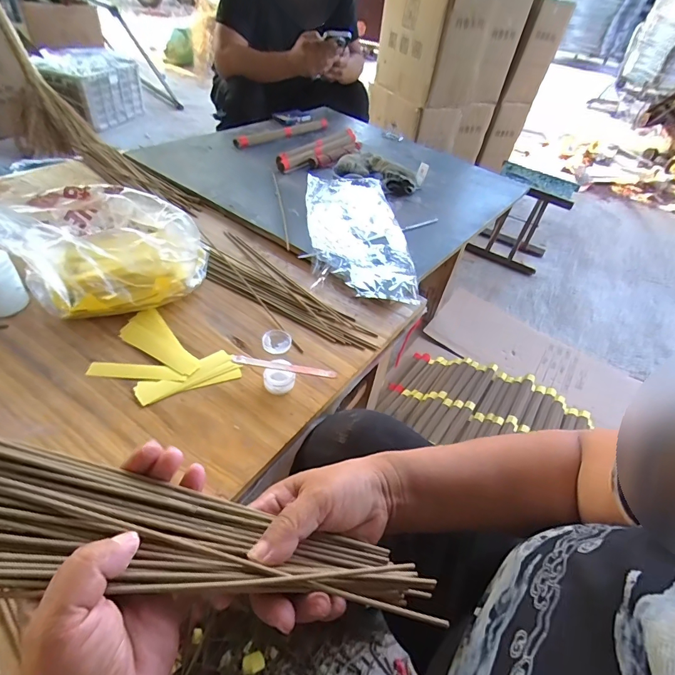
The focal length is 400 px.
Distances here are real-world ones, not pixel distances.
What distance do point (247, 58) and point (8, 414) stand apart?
118.1 centimetres

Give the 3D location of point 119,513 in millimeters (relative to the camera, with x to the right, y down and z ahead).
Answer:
(-122, 98, 222)

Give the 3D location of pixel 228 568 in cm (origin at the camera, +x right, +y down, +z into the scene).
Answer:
(-6.1, 12.9, 22.0)

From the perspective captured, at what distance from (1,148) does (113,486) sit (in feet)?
6.975

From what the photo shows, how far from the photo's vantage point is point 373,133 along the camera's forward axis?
115.1cm

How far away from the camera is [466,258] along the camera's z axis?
1.523m

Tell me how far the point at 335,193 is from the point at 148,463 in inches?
25.85

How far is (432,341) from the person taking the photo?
1175 mm

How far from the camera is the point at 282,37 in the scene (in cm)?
126.4

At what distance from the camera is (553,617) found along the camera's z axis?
7.75 inches

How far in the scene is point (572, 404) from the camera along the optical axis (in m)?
1.094

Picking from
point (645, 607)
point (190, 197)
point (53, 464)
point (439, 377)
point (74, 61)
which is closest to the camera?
point (645, 607)

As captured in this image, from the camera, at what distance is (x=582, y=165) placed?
2.340 meters

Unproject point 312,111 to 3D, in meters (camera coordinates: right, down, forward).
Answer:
(-0.075, -0.671, 1.175)

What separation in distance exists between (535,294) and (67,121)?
2.109 m

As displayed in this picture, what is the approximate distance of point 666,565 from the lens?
6.62 inches

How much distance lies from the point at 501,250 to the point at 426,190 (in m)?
0.926

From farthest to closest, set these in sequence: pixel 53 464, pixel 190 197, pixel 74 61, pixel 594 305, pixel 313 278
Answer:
pixel 74 61
pixel 594 305
pixel 190 197
pixel 313 278
pixel 53 464

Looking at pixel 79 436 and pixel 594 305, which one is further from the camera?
pixel 594 305

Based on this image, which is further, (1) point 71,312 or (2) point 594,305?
(2) point 594,305

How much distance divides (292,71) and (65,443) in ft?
3.871

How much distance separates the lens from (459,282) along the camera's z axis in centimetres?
143.7

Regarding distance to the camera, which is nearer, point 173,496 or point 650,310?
point 173,496
